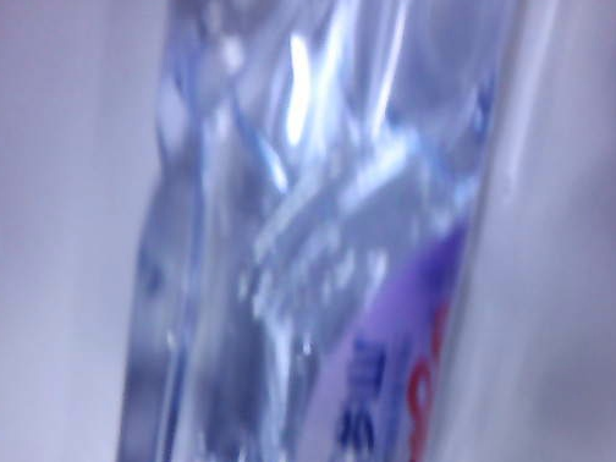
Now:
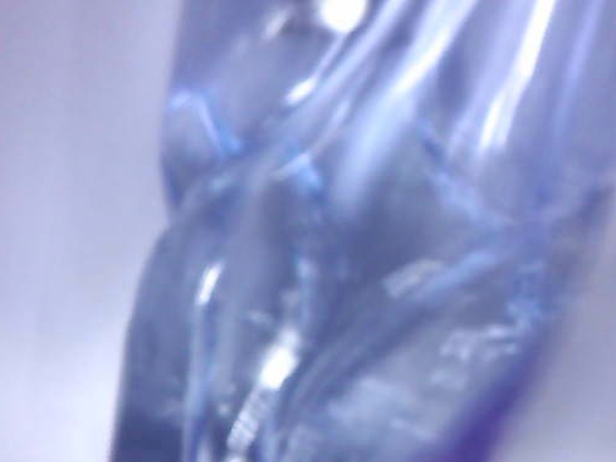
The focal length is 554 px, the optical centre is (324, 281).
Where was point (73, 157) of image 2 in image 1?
[102, 166]
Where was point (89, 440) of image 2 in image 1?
[111, 418]
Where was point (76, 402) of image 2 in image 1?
[100, 382]
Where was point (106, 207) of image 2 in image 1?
[128, 205]
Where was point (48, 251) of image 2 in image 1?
[80, 247]
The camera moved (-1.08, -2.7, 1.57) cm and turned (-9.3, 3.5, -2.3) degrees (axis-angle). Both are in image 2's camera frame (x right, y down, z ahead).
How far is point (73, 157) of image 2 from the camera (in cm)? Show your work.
Match in image 1: (102, 166)
Lens distortion: small
With the camera's turn undone = (102, 166) rotated by (9.3, -3.5, 2.3) degrees = (56, 53)
Shift in y = 53 - 157 = -104 px
Pixels from centre = 53 - 281 = -228 px
Depth = (focal length * move down - pixels from centre * move ahead) / shift = (554 * (-2.7) - (-228) * 1.57) / (-104) = (-1495.8 - (-357.96)) / (-104) = -1137.84 / (-104) = 10.9 cm
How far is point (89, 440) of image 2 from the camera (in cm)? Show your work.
Match in image 1: (111, 418)
Lens distortion: small
With the camera's turn undone = (111, 418) rotated by (9.3, -3.5, 2.3) degrees = (74, 319)
Shift in y = 319 - 440 = -121 px
Pixels from centre = 319 - 281 = 38 px
Depth = (focal length * move down - pixels from centre * move ahead) / shift = (554 * (-2.7) - 38 * 1.57) / (-121) = (-1495.8 - 59.66) / (-121) = -1555.46 / (-121) = 12.9 cm
